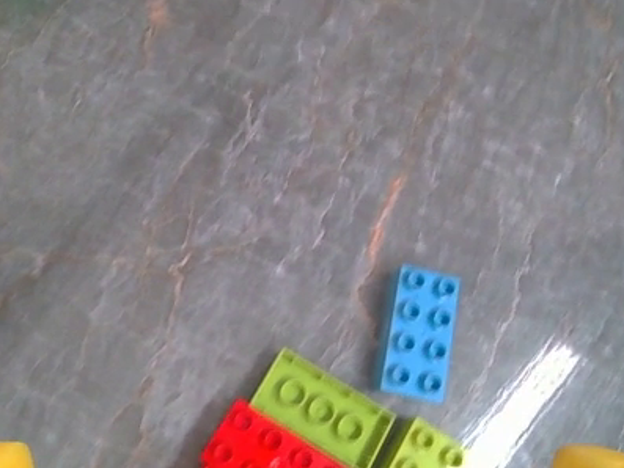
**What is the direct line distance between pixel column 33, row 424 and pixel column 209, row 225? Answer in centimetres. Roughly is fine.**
13 cm

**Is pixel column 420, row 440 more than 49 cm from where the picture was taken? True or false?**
false

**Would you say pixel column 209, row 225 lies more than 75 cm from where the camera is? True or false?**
false

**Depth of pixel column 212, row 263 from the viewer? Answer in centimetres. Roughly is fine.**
32 cm

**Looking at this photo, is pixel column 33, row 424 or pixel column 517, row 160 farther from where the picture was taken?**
pixel column 517, row 160

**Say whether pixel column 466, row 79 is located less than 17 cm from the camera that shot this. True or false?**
false

